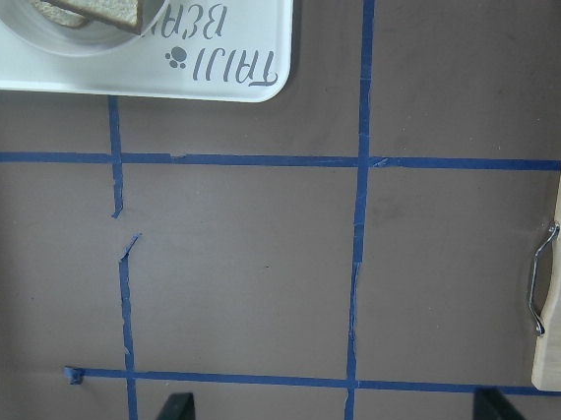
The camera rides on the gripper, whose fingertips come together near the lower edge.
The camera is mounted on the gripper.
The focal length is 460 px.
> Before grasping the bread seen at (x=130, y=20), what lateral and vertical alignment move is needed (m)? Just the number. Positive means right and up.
-0.151, 0.211
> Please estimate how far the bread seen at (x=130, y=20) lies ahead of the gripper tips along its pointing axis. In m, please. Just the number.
0.243
